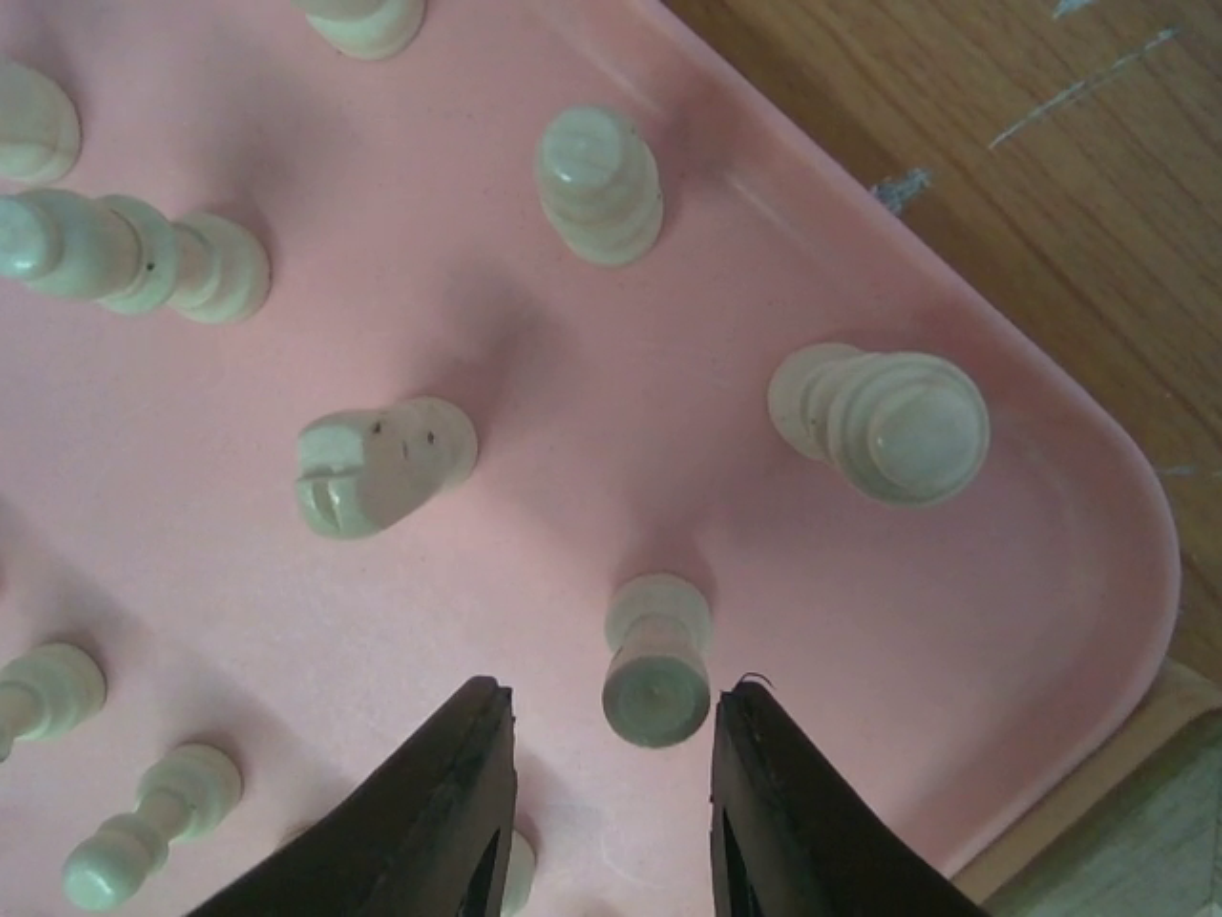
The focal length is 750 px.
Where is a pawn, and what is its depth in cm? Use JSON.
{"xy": [898, 421], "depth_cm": 7.0}
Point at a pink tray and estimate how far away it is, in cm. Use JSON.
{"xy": [957, 648], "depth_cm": 12.1}
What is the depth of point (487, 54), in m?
0.112
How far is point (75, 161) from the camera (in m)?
0.119
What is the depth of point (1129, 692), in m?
0.108
